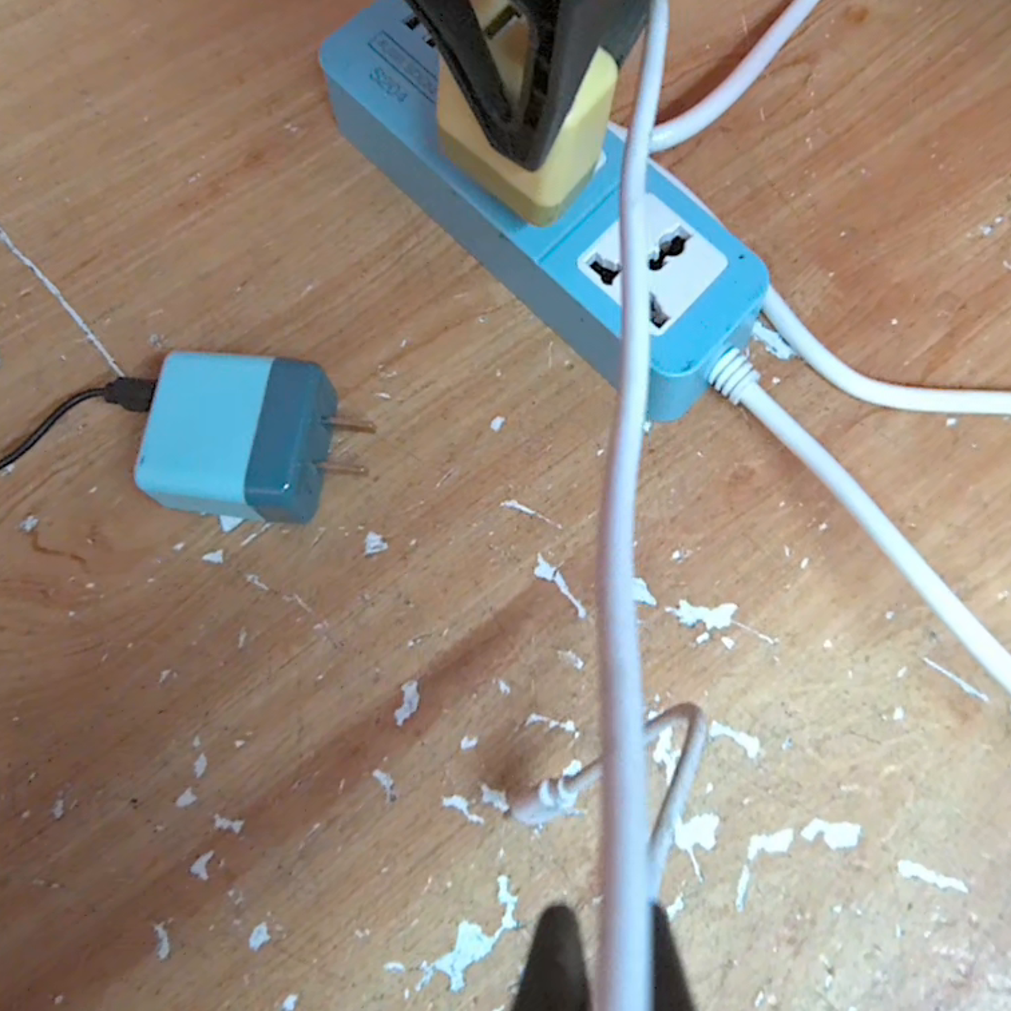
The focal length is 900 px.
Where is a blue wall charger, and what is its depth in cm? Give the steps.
Location: (230, 440)
Endpoints: (221, 516), (253, 356)
Span in pixels = √((253 − 221)² + (516 − 356)²) = 163 px
Actual span ≈ 4.3 cm
Depth = focal length × actual span / span in pixels = 900 × 4.3 / 163 = 23.7 cm
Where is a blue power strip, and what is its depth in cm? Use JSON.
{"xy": [671, 320], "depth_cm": 26.4}
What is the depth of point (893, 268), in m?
0.309
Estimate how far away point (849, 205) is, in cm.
31.6
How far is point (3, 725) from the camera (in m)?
0.246
